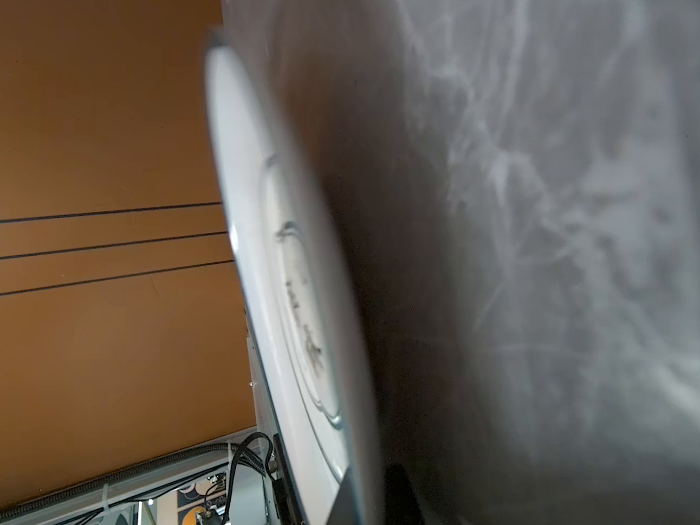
1. How far does the camera sit from pixel 530,364, in centimeters? Leave out the unit.
5.1
2. What distance is there between pixel 111,222 and pixel 70,37, in centimeters? Leave out the unit.
15.7
3. How far is pixel 35,424 from where the picture was taken, in centimeters? Leave out the unit.
47.0
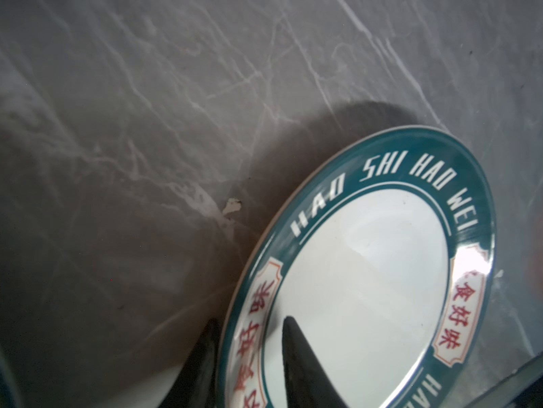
4. How far does the camera sit from pixel 50,214, in centimeters? Leave out the unit.
6.3
5. What distance is there between pixel 77,44 and pixel 75,179, in centimeters? Leave out the unit.
3.6
6. How far is pixel 103,54 from where the picture was taken, in centimeters? Leave out the unit.
6.3
